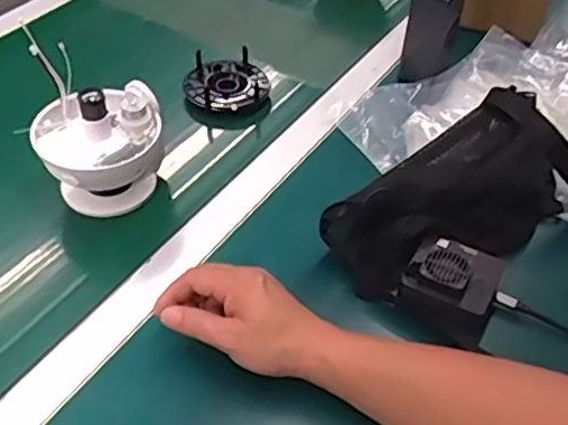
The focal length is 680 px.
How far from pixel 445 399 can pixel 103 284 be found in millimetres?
408

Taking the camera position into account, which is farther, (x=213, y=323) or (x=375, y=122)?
(x=375, y=122)

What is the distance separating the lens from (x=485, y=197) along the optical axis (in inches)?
26.08

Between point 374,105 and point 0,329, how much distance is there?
1.430ft

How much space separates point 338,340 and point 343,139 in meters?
0.293

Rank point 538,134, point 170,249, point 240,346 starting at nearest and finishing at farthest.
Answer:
point 240,346 < point 538,134 < point 170,249

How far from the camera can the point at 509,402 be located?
45.9cm

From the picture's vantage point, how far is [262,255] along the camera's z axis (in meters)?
0.668

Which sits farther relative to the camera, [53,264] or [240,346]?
[53,264]

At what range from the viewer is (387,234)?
23.94 inches

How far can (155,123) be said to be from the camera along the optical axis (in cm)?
64.8

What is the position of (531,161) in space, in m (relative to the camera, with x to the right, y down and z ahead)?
(0.236, -0.049, 0.645)

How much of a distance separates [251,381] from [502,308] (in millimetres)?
235

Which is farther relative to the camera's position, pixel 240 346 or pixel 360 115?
pixel 360 115

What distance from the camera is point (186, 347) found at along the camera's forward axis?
0.528 m

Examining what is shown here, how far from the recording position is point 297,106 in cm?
81.0

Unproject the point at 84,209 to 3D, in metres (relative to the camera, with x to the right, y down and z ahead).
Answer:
(-0.194, -0.003, 0.676)

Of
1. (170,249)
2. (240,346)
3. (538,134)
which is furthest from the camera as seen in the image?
(170,249)

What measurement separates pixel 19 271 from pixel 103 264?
5.08 inches

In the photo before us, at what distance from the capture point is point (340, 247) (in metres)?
0.612

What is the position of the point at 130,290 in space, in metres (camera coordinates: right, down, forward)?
(-0.160, 0.081, 0.721)

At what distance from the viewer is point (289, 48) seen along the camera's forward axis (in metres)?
0.961

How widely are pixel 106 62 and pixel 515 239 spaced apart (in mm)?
483
